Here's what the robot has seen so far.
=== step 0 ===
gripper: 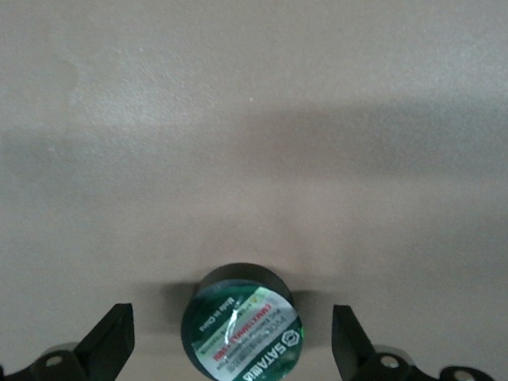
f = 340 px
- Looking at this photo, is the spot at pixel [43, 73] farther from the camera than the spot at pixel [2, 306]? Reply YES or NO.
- NO
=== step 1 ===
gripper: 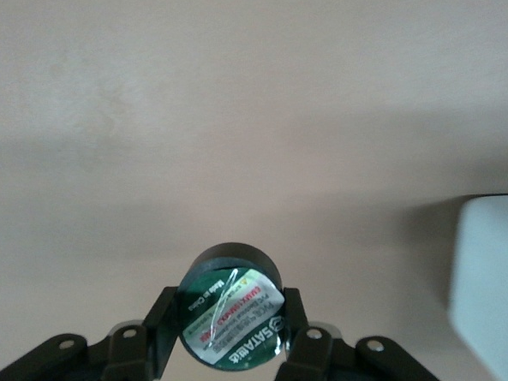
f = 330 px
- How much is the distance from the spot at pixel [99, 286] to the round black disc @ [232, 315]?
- 26.1 cm
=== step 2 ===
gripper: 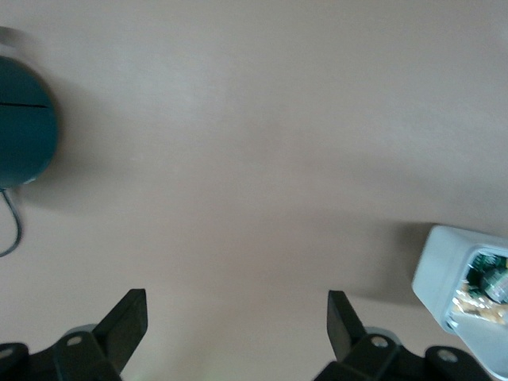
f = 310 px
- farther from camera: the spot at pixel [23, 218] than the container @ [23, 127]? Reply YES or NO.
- YES
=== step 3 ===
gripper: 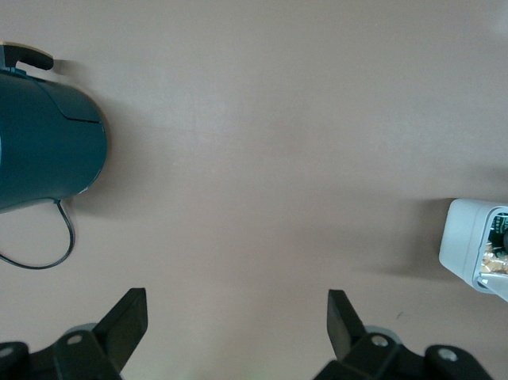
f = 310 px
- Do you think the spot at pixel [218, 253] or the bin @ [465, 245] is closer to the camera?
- the bin @ [465, 245]
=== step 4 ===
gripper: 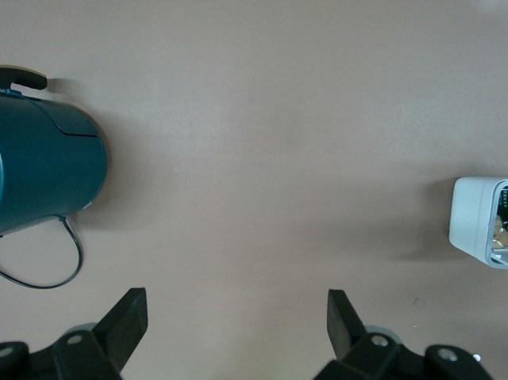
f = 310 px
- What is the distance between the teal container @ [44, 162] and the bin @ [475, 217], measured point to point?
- 70.3 cm
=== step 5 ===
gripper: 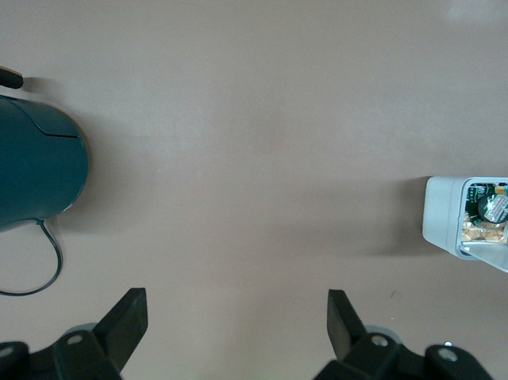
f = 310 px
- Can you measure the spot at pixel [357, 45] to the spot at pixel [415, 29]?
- 12.1 cm
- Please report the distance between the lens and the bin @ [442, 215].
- 58.4 cm
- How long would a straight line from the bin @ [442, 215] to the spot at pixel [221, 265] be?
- 45.2 cm
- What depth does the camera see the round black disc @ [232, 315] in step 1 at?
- 14.1 cm
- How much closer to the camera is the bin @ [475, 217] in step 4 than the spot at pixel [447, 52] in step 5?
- 8.3 cm
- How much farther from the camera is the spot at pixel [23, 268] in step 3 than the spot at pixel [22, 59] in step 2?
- 14.3 cm
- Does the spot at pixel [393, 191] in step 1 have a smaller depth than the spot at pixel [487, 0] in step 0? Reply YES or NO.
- NO
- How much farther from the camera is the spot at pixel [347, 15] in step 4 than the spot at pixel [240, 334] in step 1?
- 43.2 cm
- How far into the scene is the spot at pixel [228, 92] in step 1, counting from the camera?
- 29.5 cm
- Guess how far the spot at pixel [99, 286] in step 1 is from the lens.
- 34.6 cm
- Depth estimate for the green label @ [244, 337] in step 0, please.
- 14.4 cm
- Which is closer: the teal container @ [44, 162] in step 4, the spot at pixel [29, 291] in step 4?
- the teal container @ [44, 162] in step 4
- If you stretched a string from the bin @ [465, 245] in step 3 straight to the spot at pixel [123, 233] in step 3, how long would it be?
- 66.4 cm
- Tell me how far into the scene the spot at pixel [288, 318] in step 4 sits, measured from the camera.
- 66.3 cm
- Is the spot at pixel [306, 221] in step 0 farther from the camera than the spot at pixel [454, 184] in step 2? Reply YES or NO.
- NO
